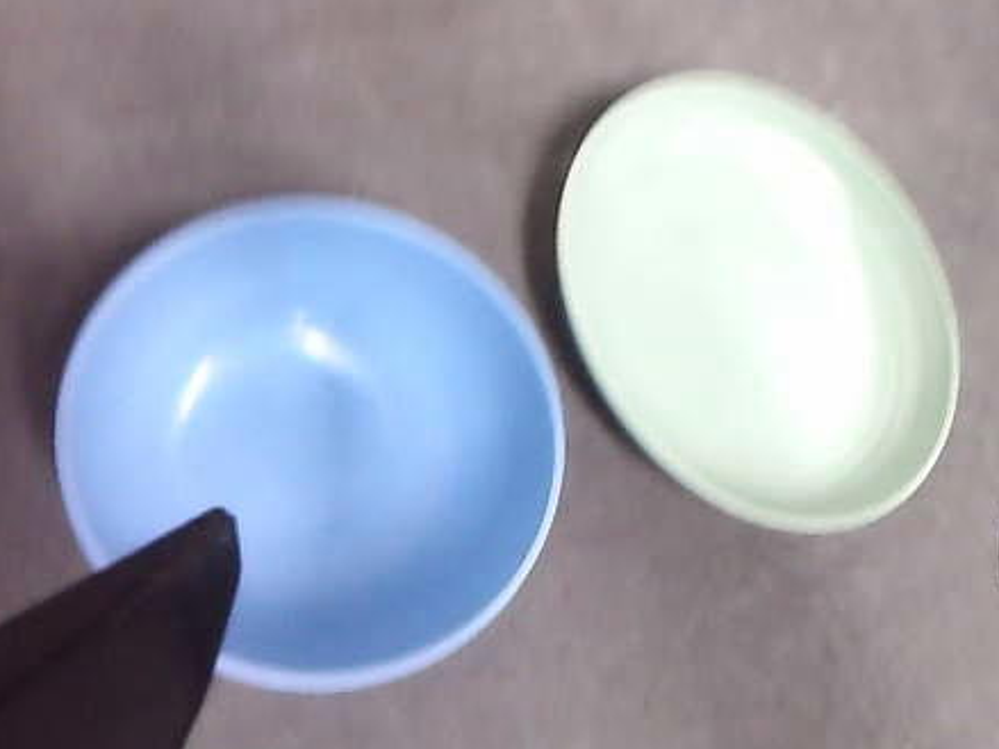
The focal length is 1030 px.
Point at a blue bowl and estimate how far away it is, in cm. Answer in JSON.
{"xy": [312, 367], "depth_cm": 33.7}
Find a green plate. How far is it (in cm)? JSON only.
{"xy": [756, 294], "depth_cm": 44.3}
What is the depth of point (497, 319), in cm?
33.7
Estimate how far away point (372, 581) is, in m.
0.315
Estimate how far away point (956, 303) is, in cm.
52.1
